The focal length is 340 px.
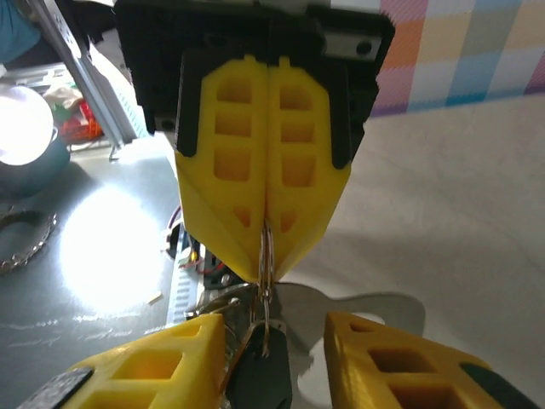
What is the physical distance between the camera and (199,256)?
502mm

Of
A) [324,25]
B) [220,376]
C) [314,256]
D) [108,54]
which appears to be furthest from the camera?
[314,256]

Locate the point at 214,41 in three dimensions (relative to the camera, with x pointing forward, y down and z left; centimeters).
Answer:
(11.3, -5.6, 1.8)

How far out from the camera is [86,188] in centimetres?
65.1

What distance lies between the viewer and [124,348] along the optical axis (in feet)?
0.239

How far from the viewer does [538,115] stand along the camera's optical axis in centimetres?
63.5

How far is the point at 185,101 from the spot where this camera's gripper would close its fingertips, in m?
0.069

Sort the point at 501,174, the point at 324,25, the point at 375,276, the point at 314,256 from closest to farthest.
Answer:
the point at 324,25, the point at 375,276, the point at 314,256, the point at 501,174

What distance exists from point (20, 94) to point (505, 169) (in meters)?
0.795

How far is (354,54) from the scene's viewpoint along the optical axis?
13.0 centimetres

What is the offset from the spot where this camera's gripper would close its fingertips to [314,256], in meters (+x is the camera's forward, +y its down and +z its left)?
(0.391, 0.037, -0.065)

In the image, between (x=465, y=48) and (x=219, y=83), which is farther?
(x=465, y=48)

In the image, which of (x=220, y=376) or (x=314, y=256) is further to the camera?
(x=314, y=256)

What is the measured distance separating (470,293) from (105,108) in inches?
28.01

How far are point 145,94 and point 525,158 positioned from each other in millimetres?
649

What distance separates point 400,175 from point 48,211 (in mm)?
641

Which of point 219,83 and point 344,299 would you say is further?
point 344,299

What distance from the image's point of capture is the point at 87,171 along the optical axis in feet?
2.258

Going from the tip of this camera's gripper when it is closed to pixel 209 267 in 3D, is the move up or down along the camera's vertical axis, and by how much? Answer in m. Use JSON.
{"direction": "down", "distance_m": 0.054}

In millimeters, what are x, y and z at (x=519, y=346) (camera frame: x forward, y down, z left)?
(370, 157, -280)

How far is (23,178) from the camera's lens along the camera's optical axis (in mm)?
607

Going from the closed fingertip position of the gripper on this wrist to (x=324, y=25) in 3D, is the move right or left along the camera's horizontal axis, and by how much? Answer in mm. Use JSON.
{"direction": "right", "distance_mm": 19}

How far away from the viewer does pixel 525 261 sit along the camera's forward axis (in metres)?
0.437

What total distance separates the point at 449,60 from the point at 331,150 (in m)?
0.730

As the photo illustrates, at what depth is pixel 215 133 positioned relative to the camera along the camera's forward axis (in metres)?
0.093

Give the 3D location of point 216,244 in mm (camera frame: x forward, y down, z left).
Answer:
(96, 11, 15)

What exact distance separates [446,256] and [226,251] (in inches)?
17.66
